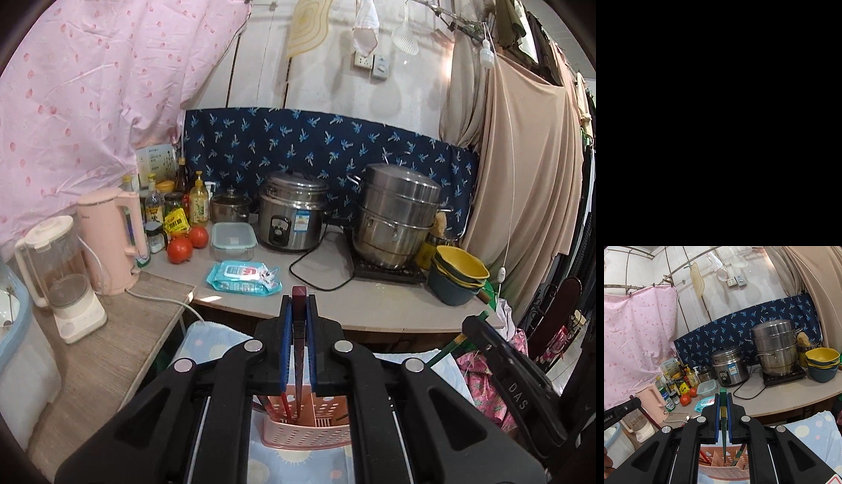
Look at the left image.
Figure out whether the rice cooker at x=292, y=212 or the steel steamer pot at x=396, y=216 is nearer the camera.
I'd say the steel steamer pot.
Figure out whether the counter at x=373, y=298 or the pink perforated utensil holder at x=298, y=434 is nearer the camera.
I'd say the pink perforated utensil holder.
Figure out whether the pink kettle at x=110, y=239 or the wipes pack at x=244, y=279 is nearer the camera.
I'd say the pink kettle.
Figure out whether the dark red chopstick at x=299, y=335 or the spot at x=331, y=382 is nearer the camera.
I'd say the spot at x=331, y=382.
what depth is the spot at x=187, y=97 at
Close to 79 cm.
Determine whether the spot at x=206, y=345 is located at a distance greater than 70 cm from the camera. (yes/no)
No
